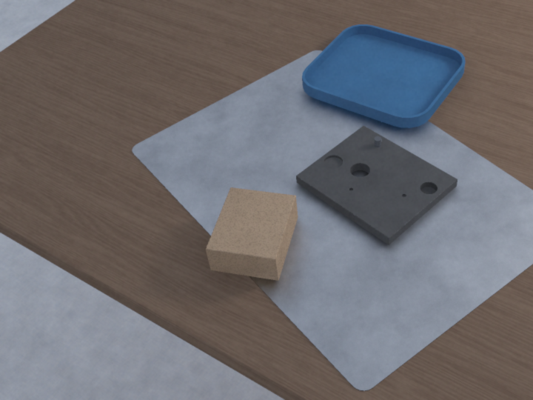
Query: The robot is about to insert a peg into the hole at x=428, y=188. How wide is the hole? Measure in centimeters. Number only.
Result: 2
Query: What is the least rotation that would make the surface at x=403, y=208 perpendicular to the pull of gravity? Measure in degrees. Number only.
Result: 0
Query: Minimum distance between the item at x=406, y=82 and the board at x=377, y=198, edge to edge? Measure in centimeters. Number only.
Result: 3
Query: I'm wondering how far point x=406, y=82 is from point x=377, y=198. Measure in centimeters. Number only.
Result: 27
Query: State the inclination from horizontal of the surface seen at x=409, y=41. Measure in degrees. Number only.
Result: 87
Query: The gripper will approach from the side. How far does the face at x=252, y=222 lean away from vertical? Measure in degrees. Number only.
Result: 90
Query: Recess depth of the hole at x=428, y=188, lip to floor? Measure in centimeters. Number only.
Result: 1
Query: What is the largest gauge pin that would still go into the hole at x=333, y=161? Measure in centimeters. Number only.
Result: 3
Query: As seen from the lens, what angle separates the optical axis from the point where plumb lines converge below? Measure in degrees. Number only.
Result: 44
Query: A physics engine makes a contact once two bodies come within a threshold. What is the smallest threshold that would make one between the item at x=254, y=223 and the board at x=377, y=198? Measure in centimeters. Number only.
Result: 5
